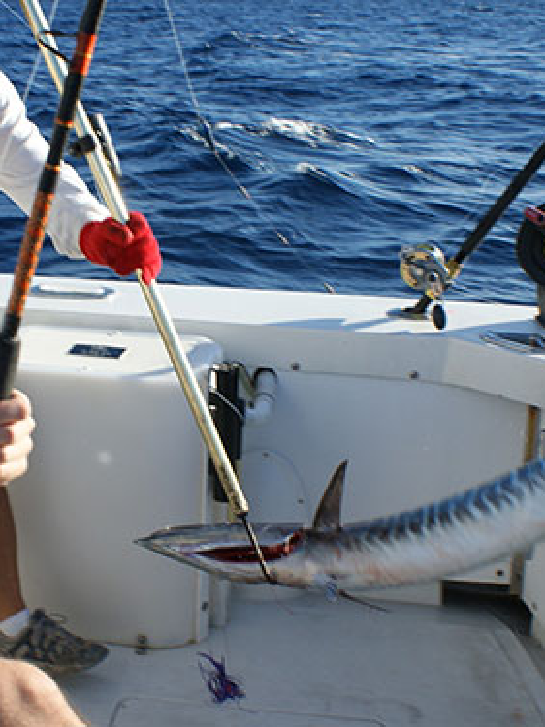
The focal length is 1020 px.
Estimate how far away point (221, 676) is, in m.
2.482
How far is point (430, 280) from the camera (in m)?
2.676
